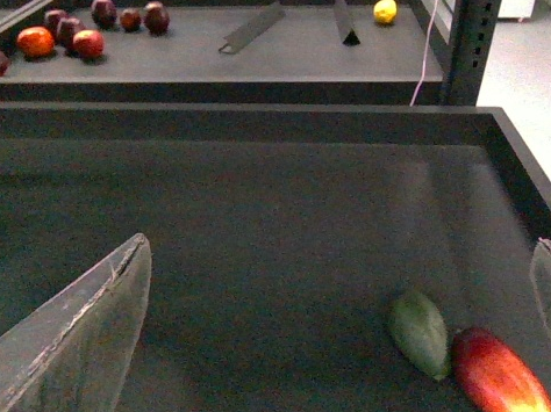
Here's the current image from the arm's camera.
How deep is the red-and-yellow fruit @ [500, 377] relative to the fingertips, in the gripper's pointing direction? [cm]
Approx. 19.2 cm.

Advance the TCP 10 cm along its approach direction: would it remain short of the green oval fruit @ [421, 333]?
Yes.

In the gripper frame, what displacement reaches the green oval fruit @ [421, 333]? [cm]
11.5 cm right, 33.6 cm down and 24.5 cm forward.

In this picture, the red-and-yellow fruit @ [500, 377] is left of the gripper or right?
Right.

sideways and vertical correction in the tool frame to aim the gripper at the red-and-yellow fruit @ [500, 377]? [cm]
17.8 cm right and 33.3 cm down.

